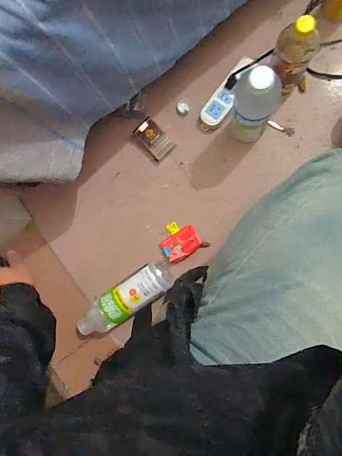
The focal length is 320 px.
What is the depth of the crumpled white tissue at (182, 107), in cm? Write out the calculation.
Edge pixels: (182, 100), (182, 116)
Physical size ≈ 3.6 cm
Size in the image = 116 - 100 = 16 px
Depth = focal length × physical size / size in the image = 320 × 3.6 / 16 = 72.0 cm
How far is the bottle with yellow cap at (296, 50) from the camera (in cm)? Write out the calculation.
Edge pixels: (308, 14), (283, 95)
Physical size ≈ 16.5 cm
Size in the image = √((308 - 283)² + (95 - 14)²) = 85 px
Depth = focal length × physical size / size in the image = 320 × 16.5 / 85 = 62.1 cm
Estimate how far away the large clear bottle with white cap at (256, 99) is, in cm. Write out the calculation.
Edge pixels: (260, 65), (253, 142)
Physical size ≈ 14.9 cm
Size in the image = √((260 - 253)² + (142 - 65)²) = 77 px
Depth = focal length × physical size / size in the image = 320 × 14.9 / 77 = 61.9 cm
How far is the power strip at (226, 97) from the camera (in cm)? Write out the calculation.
Edge pixels: (252, 60), (202, 128)
Physical size ≈ 19.3 cm
Size in the image = √((252 - 202)² + (128 - 60)²) = 84 px
Depth = focal length × physical size / size in the image = 320 × 19.3 / 84 = 73.5 cm
